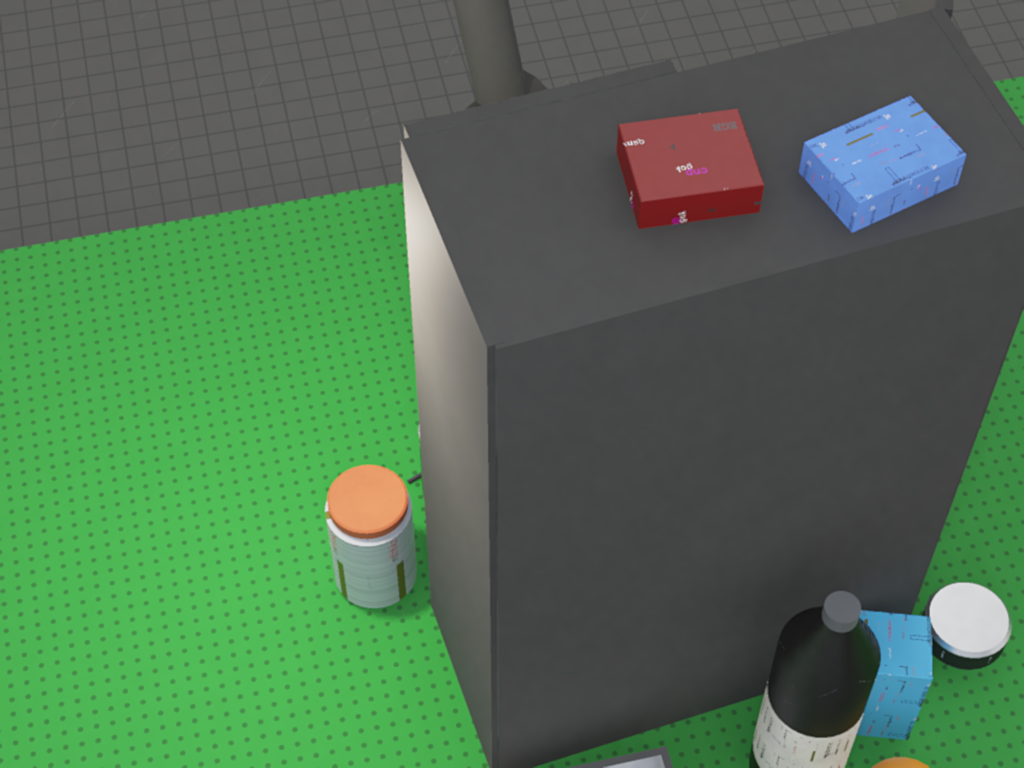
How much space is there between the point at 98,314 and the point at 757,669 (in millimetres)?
844

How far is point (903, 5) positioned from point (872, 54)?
282mm

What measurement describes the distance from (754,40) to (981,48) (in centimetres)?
42.3

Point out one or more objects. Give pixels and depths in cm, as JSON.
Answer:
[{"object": "jar", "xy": [371, 536], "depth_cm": 177.0}, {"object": "box", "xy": [881, 163], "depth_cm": 127.5}]

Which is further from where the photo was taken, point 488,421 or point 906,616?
point 906,616

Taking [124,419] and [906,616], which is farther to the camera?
[124,419]

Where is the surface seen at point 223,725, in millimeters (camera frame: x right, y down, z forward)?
(-279, 330, 1807)

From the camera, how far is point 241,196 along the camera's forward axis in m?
3.271

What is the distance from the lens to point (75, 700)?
1.822m

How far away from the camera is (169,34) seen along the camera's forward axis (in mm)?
3505

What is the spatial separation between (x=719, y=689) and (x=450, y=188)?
0.686 metres

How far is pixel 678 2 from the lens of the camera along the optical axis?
355.9 cm

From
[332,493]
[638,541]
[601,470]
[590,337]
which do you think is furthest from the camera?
[332,493]

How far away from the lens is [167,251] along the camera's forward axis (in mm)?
2152

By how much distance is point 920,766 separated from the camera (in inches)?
67.31

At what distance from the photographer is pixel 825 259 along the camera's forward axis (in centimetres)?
126.7

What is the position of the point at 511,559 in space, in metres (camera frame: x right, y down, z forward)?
(0.000, 0.136, 1.449)

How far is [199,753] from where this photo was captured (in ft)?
5.872
